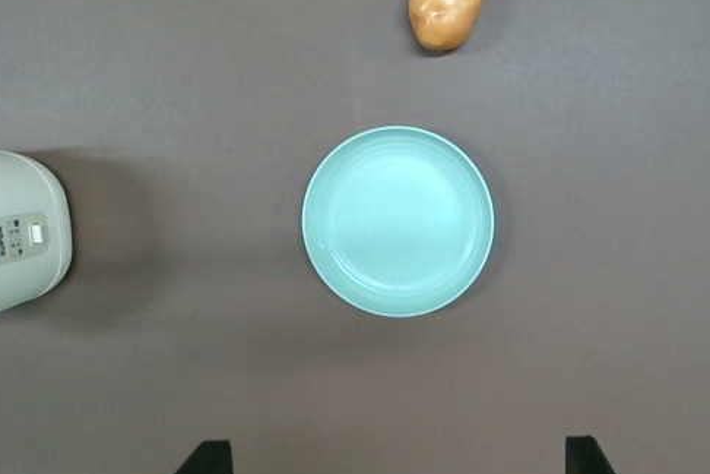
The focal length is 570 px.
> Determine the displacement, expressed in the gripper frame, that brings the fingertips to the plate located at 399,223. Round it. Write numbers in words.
One inch left; one inch up; seventeen inches forward.
